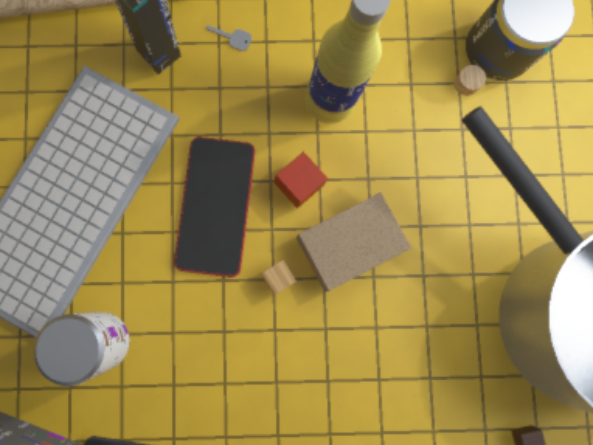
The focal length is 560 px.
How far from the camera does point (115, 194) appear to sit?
63.4cm

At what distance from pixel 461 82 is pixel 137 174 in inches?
15.64

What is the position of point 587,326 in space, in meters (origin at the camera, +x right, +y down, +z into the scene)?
(0.331, 0.119, 0.675)

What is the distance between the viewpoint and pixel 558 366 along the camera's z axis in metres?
0.559

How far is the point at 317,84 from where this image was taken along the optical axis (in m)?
0.603

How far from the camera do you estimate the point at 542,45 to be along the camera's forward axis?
0.623 m

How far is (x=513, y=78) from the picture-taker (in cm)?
70.4

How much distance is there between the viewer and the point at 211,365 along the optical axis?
0.634 m

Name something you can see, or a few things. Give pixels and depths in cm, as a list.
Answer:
- can (79,346): 50.7 cm
- keyboard (64,203): 62.7 cm
- block (300,180): 63.0 cm

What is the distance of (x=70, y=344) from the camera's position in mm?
507

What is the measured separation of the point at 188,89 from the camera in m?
0.677

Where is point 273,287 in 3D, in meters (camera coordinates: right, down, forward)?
(-0.026, 0.072, 0.625)

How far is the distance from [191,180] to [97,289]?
0.167m
